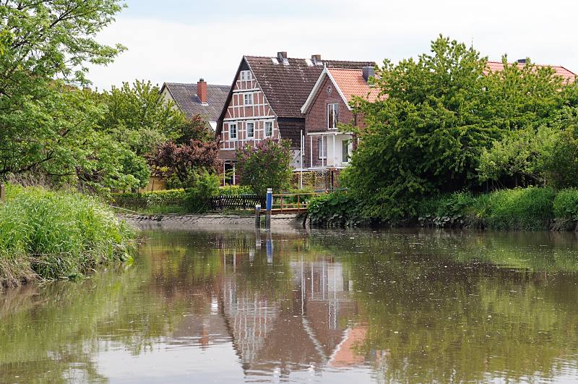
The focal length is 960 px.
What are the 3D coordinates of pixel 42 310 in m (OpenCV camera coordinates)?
(-3.66, 1.76, 14.32)

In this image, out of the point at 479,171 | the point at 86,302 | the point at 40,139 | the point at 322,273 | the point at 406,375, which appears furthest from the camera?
the point at 479,171

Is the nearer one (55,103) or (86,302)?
(86,302)

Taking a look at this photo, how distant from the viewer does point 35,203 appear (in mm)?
19766

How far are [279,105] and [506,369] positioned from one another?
6725 cm

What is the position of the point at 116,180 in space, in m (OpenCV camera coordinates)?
(-5.33, -0.36, 29.81)

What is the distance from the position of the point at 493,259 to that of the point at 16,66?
1439 centimetres

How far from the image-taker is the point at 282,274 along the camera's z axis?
65.1ft

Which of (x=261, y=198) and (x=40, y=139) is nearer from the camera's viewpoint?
(x=40, y=139)

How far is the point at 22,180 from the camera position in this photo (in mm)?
29250

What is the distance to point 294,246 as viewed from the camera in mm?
29703

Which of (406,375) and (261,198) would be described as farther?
(261,198)

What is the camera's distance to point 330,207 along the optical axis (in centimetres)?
4734

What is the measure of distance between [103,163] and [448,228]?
1777cm

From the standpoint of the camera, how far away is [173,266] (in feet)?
72.9

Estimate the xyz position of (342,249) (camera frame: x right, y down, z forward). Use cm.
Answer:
(153, 167, 2784)

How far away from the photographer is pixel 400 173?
43.2 meters

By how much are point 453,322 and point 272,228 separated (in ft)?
113

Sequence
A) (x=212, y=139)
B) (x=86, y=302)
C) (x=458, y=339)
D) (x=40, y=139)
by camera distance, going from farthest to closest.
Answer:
(x=212, y=139) > (x=40, y=139) > (x=86, y=302) > (x=458, y=339)

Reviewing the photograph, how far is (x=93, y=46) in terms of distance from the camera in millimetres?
29172

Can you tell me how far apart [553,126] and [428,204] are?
6.41 m

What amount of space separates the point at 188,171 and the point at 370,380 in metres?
53.1

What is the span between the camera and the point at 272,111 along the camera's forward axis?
7581 cm
